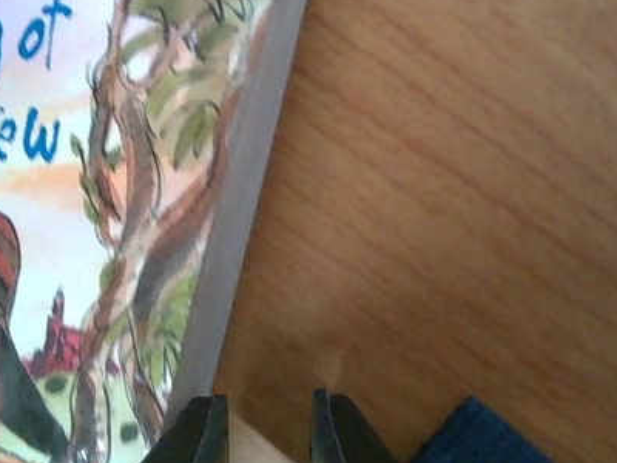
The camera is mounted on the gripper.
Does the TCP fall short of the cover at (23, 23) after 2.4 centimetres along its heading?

Yes

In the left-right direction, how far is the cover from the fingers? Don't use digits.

Left: five centimetres

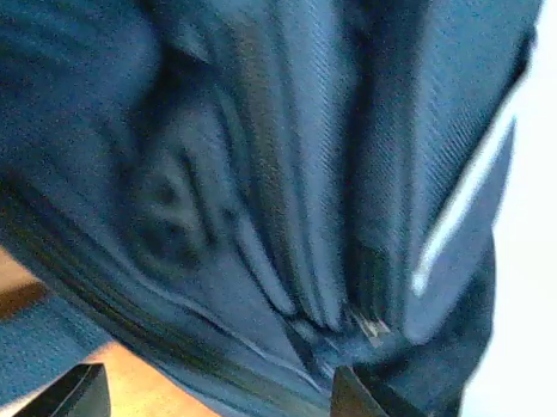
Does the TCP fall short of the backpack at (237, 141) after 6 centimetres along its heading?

No

